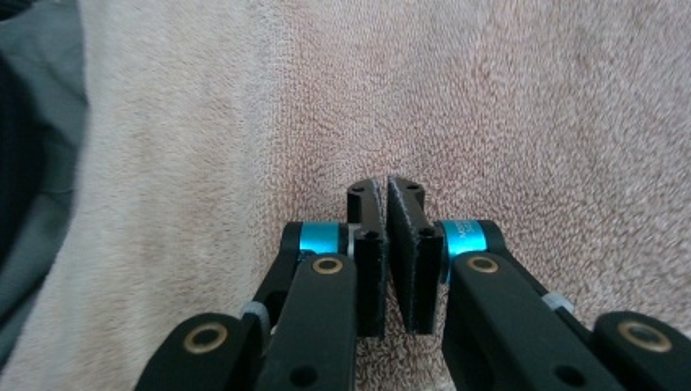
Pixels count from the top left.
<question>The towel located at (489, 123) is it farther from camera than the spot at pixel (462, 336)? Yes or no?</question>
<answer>yes</answer>
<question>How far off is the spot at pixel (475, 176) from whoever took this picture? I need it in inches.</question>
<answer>5.5 in</answer>
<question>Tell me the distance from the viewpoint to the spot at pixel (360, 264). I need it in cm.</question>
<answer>8.1 cm</answer>
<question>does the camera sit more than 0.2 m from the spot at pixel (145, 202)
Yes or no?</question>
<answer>no</answer>
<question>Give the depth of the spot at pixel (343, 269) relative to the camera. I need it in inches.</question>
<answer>2.8 in</answer>
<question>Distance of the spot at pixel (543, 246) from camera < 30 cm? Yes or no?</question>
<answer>yes</answer>
